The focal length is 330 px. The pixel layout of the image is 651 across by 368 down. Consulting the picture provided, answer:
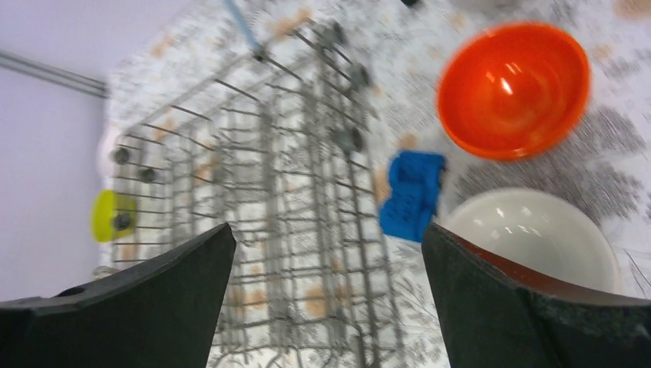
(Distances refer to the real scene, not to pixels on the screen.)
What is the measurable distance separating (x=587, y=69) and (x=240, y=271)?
47.1 cm

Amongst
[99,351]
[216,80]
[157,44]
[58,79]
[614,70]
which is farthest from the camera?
[58,79]

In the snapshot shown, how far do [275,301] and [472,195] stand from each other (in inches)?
11.63

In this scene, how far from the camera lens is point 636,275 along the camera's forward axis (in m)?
0.26

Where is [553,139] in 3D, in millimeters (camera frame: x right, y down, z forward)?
(169, -37, 247)

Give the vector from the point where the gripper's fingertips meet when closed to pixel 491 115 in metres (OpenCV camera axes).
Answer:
(0.149, -0.084, 0.150)

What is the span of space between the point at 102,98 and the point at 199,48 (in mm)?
450

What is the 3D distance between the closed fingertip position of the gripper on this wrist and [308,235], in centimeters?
30.0

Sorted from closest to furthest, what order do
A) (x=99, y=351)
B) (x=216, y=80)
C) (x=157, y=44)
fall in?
(x=99, y=351)
(x=216, y=80)
(x=157, y=44)

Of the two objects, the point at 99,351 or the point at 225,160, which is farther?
the point at 225,160

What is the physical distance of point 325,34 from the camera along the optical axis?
0.35 meters

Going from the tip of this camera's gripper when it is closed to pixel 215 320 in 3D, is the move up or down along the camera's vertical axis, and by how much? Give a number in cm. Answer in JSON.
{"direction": "down", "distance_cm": 3.2}

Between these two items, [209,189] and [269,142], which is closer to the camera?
[269,142]

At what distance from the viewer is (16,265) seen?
0.69 m

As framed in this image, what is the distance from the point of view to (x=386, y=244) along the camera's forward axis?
1.254ft

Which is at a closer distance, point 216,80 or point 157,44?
point 216,80

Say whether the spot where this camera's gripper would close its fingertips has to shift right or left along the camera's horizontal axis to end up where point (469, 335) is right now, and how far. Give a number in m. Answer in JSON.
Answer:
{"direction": "right", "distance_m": 0.043}

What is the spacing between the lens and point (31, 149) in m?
0.75

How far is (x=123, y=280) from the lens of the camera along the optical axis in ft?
0.27

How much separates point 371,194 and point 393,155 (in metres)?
0.05

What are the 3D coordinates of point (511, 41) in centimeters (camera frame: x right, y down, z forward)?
(15.5, -12.4, 27.8)

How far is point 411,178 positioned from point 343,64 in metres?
0.20

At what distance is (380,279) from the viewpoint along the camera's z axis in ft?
1.25

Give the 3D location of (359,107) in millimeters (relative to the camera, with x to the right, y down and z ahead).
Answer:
(40, -103, 425)

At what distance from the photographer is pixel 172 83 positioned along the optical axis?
689 millimetres

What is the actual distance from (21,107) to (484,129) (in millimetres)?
971

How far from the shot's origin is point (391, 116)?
15.75 inches
